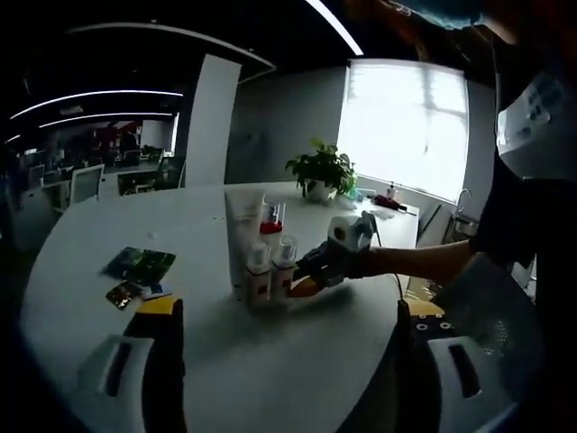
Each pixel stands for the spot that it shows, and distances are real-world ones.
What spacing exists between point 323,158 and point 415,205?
1.651 meters

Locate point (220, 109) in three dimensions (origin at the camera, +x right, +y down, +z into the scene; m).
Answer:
(-1.140, -1.695, 2.530)

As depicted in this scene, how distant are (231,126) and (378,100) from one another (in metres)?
2.917

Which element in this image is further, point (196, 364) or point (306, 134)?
point (306, 134)

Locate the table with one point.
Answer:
(108, 234)

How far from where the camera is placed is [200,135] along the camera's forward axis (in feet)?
8.014

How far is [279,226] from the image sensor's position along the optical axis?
302 mm

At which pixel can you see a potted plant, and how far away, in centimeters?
[322, 173], 101.9 centimeters

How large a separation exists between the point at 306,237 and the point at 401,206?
108.3 centimetres

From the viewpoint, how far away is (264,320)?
26.0cm

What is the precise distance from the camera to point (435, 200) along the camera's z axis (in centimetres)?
179.2

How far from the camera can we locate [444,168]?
5.512ft

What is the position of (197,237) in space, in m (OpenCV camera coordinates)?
(-0.259, 0.059, 0.476)

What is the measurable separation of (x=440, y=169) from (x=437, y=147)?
0.880ft

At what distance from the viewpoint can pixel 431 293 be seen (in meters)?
1.477

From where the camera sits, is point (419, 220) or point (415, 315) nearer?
point (415, 315)

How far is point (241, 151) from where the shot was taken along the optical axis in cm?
350.7

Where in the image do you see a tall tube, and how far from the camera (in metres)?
(242, 225), 0.256 metres

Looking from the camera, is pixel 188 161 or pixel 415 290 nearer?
pixel 415 290

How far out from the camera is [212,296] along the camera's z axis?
28.8cm
